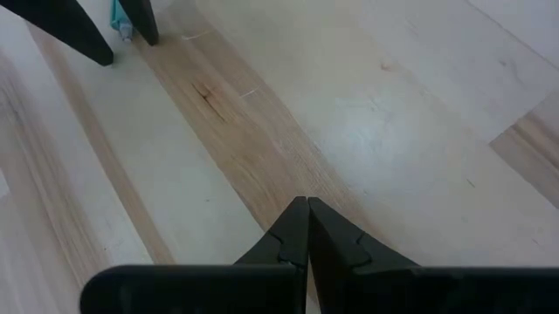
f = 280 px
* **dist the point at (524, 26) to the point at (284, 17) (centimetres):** 10.5
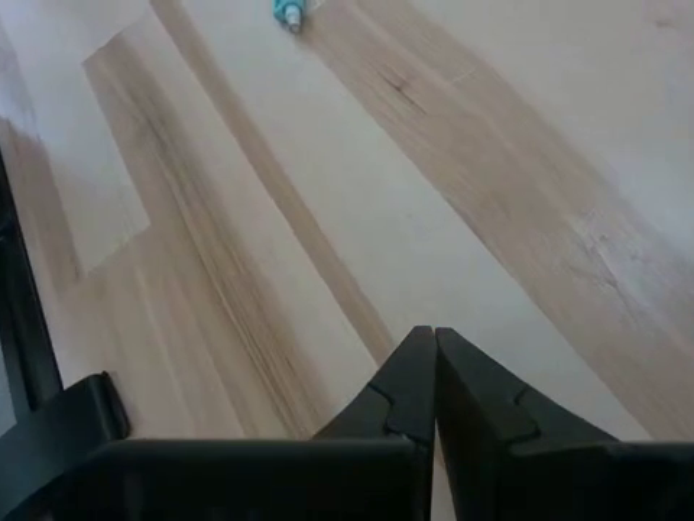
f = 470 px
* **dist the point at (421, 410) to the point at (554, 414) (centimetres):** 1.9
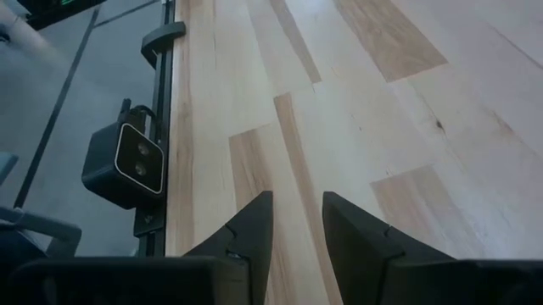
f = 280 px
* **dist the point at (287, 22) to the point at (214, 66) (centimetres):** 9.0
